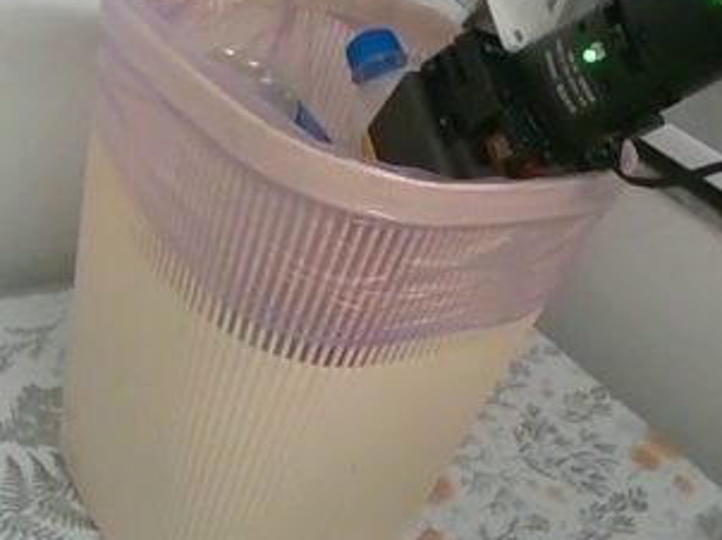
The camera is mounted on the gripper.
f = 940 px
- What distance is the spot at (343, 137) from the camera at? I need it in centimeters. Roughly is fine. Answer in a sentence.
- Measured from the camera, the spot at (343, 137) is 63 centimeters away.
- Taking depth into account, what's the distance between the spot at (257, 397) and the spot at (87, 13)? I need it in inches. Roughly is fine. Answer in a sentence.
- The direct distance between the spot at (257, 397) and the spot at (87, 13) works out to 14 inches.
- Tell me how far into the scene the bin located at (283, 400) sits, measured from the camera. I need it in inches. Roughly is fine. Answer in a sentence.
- The bin located at (283, 400) is at a depth of 17 inches.
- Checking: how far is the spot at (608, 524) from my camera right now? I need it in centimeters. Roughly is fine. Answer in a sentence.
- From the viewpoint of this photo, the spot at (608, 524) is 70 centimeters away.
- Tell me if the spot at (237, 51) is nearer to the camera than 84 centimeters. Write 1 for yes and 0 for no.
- 1
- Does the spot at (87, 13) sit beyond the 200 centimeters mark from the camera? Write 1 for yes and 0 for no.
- 0
